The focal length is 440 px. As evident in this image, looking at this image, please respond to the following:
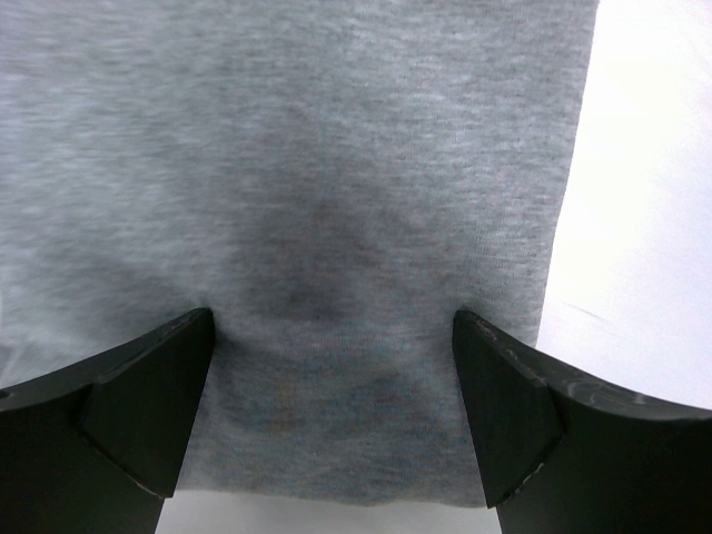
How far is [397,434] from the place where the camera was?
0.151 metres

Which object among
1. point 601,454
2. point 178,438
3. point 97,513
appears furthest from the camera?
point 178,438

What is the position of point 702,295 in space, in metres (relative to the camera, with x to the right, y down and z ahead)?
(0.119, 0.008, 0.144)

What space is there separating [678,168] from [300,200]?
0.119m

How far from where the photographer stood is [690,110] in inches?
5.16

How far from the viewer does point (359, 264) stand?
0.143 meters

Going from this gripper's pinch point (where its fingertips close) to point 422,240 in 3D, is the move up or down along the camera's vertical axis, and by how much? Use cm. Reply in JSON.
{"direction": "up", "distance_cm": 2.6}

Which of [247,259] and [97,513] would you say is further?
[247,259]

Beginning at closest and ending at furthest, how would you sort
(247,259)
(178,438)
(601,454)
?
1. (601,454)
2. (178,438)
3. (247,259)

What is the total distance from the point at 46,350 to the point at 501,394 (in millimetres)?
142

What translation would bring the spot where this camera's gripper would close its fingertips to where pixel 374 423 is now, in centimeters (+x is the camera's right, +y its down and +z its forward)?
(1.5, 3.6, 0.1)

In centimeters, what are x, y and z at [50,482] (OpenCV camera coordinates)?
(-4.8, 3.4, 7.1)

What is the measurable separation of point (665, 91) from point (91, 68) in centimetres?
17.5

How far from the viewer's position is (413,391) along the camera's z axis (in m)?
0.149

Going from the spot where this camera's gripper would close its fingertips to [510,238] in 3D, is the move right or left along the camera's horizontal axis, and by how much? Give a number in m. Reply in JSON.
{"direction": "right", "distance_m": 0.057}

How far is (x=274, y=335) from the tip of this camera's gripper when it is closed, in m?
0.020

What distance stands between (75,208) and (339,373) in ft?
0.331

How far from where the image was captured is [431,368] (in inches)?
5.80

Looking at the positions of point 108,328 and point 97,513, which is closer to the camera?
point 97,513

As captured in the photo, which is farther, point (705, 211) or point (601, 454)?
point (705, 211)

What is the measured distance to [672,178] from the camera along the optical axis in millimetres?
136

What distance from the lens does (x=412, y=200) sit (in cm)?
13.7

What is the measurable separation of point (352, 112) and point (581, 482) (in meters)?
0.111

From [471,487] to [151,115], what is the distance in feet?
0.541

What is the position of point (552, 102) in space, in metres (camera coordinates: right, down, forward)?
(0.063, -0.052, 0.133)

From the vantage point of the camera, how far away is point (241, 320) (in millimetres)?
146

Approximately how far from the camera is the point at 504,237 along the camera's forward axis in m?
0.138
